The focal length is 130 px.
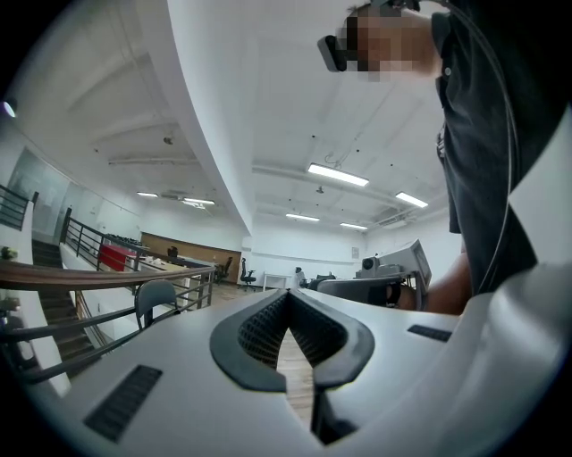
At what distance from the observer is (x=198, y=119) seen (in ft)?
2.543

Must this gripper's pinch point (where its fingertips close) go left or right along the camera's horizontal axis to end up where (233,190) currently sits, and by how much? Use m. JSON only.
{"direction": "left", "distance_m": 0.903}

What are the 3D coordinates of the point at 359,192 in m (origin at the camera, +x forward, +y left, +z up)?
(3.669, -2.176, 0.995)

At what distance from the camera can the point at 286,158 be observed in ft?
10.110

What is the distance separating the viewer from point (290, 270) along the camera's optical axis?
5645 mm

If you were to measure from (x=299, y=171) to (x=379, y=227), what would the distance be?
4426 millimetres

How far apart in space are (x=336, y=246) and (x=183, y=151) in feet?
22.102

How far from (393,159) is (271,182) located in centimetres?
332.6

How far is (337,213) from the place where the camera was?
5426 mm

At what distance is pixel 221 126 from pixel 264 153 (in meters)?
1.896

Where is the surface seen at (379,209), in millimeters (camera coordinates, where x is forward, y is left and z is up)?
(4609, -3594, 635)

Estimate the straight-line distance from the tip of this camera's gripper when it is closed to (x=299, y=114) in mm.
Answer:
2785

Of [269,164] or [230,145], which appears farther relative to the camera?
[269,164]

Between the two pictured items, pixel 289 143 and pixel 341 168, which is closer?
pixel 289 143

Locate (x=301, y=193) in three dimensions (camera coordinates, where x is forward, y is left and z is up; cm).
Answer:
(431.5, -49.1, 106.3)

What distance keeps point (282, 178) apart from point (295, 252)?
345.2 centimetres

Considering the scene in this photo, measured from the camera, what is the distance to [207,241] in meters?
5.206

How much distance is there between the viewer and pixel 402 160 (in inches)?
96.72

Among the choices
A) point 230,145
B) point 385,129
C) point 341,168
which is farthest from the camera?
point 341,168

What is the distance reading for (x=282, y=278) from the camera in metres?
5.550

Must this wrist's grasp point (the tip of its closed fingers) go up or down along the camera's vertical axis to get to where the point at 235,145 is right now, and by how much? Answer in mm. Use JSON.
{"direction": "up", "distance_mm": 1274}

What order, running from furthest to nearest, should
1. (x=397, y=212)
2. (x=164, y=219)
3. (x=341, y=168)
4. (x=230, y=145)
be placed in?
(x=164, y=219) → (x=397, y=212) → (x=341, y=168) → (x=230, y=145)

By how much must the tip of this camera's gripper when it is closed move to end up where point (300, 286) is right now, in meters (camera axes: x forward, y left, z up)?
(5.017, -0.559, -2.384)

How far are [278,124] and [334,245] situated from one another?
543.3cm

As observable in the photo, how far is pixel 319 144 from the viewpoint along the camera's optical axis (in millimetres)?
2584

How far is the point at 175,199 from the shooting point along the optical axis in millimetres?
3965
